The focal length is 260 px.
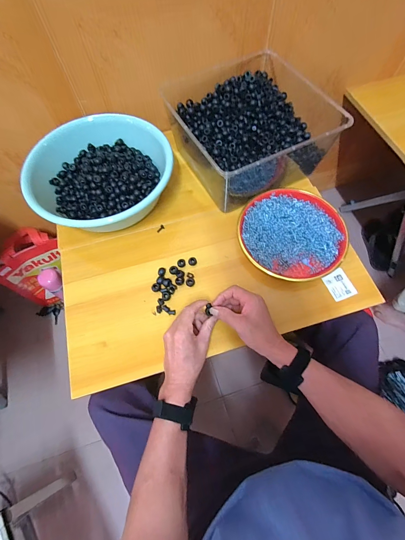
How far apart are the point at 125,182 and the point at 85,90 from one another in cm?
20.5

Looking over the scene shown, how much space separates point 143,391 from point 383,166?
3.173 ft

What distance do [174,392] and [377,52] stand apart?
91.3cm

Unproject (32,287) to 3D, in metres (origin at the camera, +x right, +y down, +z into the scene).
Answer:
(-0.561, 0.056, 0.859)

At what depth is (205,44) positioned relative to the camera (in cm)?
53.0

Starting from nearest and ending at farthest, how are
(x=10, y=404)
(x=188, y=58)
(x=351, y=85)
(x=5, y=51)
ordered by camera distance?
1. (x=5, y=51)
2. (x=188, y=58)
3. (x=351, y=85)
4. (x=10, y=404)

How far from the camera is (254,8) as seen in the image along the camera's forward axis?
49.7cm

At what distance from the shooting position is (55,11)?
0.421 m

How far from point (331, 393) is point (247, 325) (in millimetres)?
152

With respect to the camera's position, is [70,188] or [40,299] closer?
[70,188]

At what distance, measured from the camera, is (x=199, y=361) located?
0.410 m

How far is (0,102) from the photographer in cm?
51.3

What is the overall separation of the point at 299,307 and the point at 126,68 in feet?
1.926

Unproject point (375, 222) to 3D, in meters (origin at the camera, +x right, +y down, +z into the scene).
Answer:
(0.727, -0.201, 1.092)

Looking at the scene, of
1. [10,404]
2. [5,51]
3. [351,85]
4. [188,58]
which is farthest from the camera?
[10,404]

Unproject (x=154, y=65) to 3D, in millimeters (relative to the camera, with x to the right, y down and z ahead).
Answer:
(-98, -415, 527)

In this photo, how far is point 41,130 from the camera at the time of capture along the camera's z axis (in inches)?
23.09

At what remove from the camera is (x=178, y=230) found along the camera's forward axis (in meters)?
0.598

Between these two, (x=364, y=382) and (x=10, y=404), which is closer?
(x=364, y=382)

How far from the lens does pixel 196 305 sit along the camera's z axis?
16.97 inches

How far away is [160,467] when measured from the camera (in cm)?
33.6

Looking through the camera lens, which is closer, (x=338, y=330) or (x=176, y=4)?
(x=176, y=4)

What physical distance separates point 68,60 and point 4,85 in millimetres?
131
